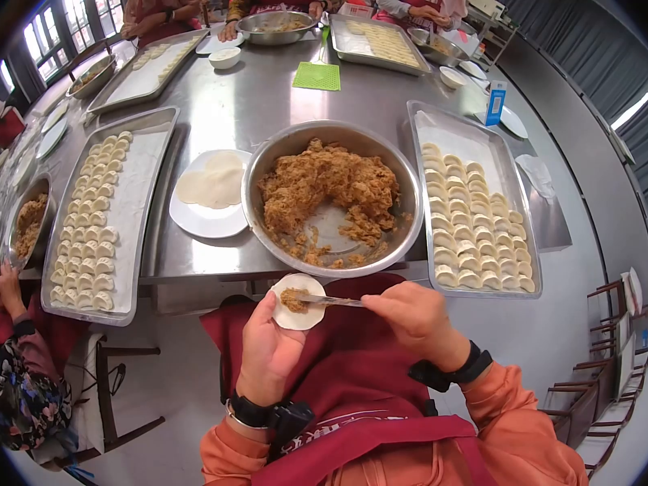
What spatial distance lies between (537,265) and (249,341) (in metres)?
0.608

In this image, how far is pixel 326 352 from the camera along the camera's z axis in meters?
0.433

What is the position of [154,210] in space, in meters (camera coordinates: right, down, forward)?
(-0.344, -0.069, 0.418)

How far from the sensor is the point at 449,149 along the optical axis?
540mm

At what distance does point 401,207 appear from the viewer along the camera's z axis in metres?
0.411

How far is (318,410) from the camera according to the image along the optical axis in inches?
12.55

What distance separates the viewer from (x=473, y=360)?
24.5cm

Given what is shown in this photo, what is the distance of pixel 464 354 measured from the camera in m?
0.248

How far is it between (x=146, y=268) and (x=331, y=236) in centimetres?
36.2

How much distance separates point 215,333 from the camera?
1.388 feet

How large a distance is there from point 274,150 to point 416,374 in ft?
1.337

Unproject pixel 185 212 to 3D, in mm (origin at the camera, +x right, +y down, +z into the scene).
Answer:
(-245, -56, 387)

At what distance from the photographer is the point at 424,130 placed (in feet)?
1.779

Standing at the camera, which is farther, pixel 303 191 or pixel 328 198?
pixel 328 198

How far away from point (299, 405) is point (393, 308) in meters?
0.156

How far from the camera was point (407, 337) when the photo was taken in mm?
249

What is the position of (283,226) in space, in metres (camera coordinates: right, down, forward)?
(-0.065, -0.027, 0.394)

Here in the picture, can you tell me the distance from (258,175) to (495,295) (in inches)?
18.51

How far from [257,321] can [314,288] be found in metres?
0.084
